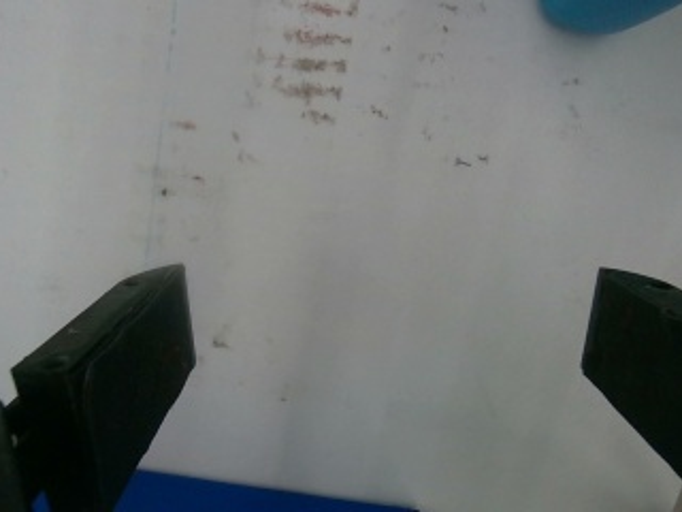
<question>At what distance from the camera does point 529,340 appear?</question>
<answer>Around 23.0 cm</answer>
<question>How far off is point 352,342 from whoever took this picture?</question>
<answer>Around 22.8 cm</answer>
<question>Which object has the greater depth, point 275,374 or point 45,417?</question>
<answer>Point 275,374</answer>
<question>is point 7,35 further away than 10 cm from cam</question>
<answer>Yes</answer>
<question>Checking: how far is point 99,169 from my camera right now?</question>
<answer>Around 21.1 cm</answer>
<question>How far apart, point to point, are point 585,205 and point 275,374?</question>
<answer>Around 17.0 cm</answer>
